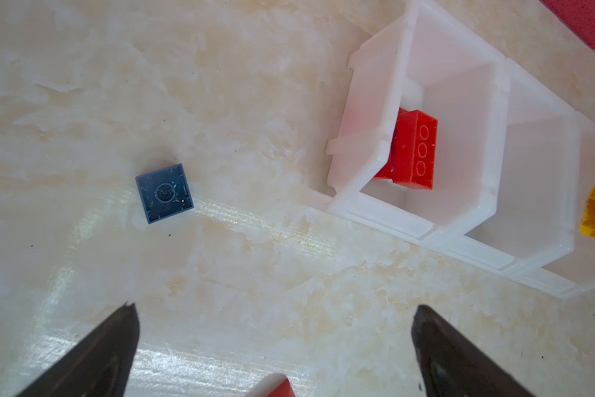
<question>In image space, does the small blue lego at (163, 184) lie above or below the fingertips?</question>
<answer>Above.</answer>
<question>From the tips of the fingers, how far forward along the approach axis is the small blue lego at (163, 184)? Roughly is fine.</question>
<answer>11 centimetres.</answer>
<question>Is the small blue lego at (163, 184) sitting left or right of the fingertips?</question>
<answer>Left.</answer>
